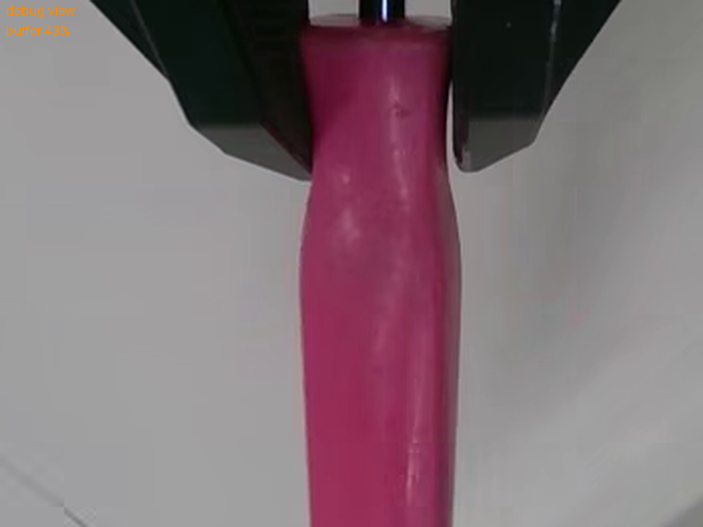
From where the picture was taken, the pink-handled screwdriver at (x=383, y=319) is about 100 millimeters away.
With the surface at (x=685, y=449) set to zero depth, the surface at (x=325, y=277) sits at -80 millimeters.
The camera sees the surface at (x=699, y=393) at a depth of 174 millimeters.
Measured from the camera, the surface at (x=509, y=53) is 67 millimeters away.
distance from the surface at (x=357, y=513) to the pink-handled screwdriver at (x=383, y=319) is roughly 30 millimeters
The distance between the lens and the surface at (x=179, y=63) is 70 millimeters.
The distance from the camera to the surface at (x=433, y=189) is 94 millimeters.
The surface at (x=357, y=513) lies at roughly 111 millimeters from the camera.
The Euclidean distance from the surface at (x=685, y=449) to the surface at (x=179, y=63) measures 157 millimeters.
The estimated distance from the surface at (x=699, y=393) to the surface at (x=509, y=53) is 134 millimeters.
